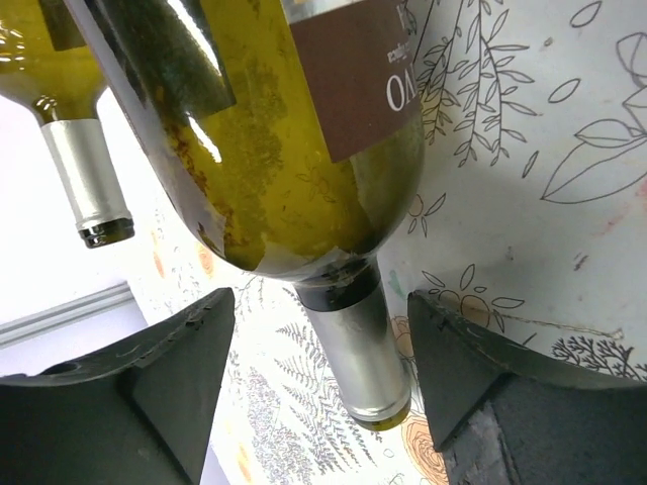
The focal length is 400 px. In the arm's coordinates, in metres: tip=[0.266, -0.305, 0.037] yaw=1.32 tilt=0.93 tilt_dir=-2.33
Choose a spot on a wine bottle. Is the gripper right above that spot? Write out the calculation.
Wine bottle: pixel (51, 73)
Going straight down, the gripper lands at: (374, 272)
Gap right in the image: about -0.157 m
Gap up in the image: about 0.073 m
Image right, in the arm's axes = (cos(yaw), sin(yaw)) = (cos(1.32), sin(1.32)) = (0.248, 0.969)
Image up, in the arm's axes = (-sin(yaw), cos(yaw)) = (-0.969, 0.248)
Move = gap right * image right + gap up * image up = -0.157 * (0.248, 0.969) + 0.073 * (-0.969, 0.248) = (-0.110, -0.134) m
Goal = tip + move = (0.266, -0.305) + (-0.110, -0.134) = (0.156, -0.439) m
Length of the move = sqrt((-0.110)^2 + (-0.134)^2) = 0.173 m
Lined up (within 0.02 m)? 0.173 >= 0.02, so no
